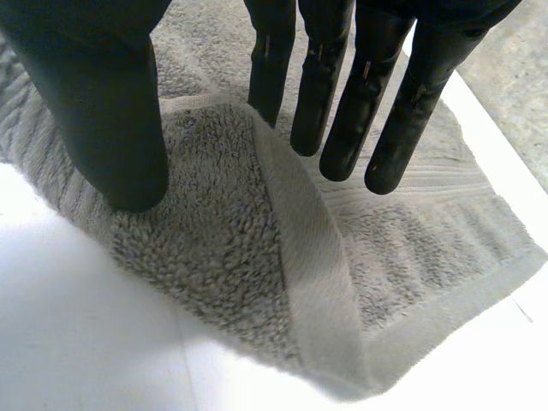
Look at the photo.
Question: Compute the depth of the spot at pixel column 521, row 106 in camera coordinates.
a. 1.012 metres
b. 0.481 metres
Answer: b

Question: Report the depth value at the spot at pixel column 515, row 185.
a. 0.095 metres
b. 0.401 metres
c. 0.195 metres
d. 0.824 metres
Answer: b

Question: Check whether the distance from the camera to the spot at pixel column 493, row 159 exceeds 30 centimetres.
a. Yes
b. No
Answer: a

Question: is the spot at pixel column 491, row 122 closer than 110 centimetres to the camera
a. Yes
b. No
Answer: a

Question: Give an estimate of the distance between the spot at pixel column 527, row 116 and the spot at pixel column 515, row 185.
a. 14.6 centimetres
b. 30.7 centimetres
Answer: a

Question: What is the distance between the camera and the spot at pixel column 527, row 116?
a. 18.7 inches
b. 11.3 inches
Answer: a

